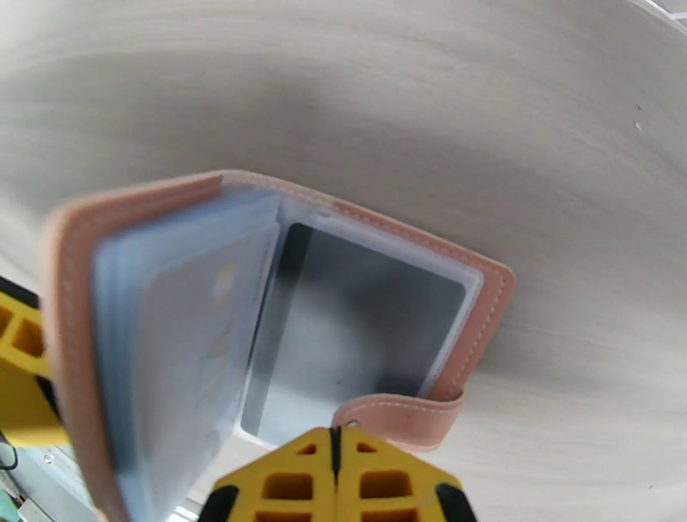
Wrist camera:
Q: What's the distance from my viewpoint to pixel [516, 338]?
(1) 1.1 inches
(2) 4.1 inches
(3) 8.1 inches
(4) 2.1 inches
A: 2
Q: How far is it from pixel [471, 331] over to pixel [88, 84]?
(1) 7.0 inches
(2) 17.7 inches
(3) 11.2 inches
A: 1
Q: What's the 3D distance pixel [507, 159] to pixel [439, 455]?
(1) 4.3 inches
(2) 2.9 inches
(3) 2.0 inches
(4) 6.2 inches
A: 1
